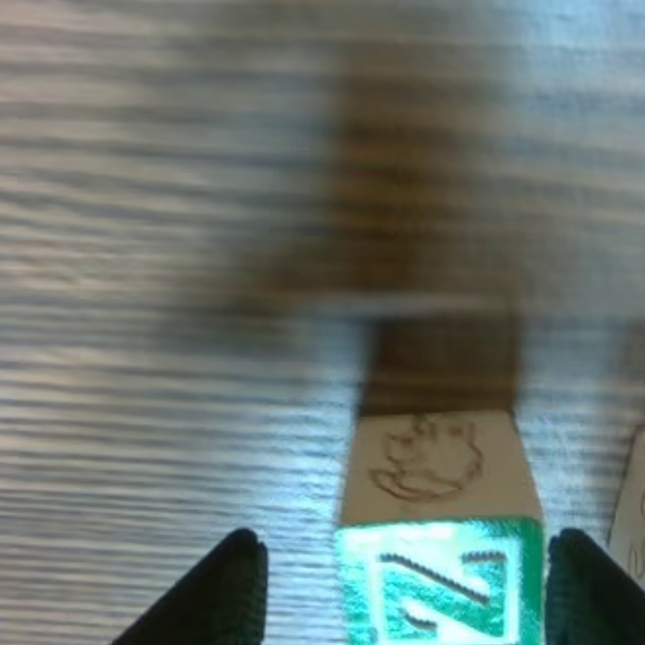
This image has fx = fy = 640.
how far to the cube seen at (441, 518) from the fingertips 1.4 centimetres
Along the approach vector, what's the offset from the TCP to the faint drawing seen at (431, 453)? 1.5 centimetres
